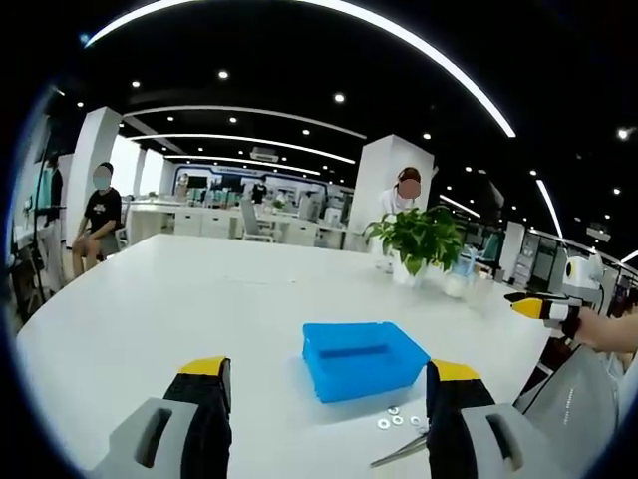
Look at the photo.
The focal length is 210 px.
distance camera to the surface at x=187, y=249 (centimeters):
71
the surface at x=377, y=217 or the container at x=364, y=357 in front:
container at x=364, y=357
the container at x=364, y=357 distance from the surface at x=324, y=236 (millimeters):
3564
